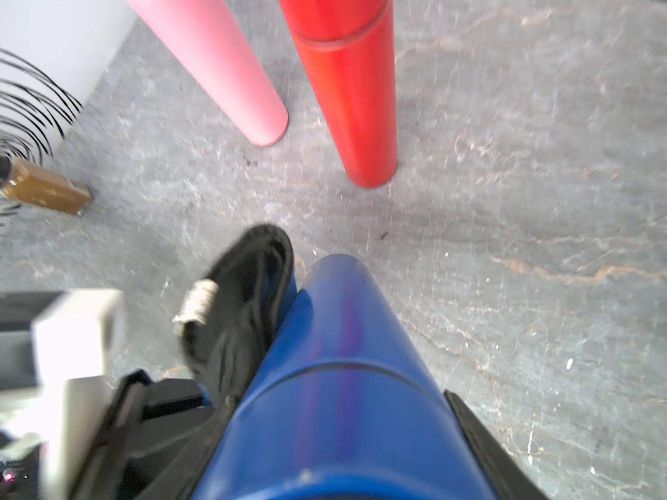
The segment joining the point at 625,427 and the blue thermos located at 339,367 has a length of 0.32 m.
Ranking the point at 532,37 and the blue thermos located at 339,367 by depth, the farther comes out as the point at 532,37.
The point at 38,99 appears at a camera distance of 0.50 m.
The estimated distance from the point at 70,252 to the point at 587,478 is 0.68 m.
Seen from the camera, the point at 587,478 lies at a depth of 0.24 m.
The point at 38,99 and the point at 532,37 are 0.77 m apart.
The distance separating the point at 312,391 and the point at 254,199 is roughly 0.33 m.
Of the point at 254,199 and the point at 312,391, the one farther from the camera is the point at 254,199.
